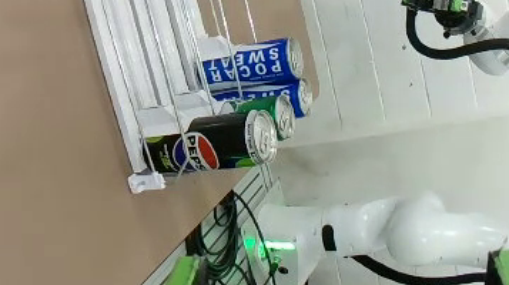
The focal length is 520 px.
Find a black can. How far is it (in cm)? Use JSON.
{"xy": [225, 140], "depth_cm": 49.1}
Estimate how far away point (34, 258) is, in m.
0.40
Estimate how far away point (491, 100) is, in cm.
192.9
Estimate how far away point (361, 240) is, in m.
1.00
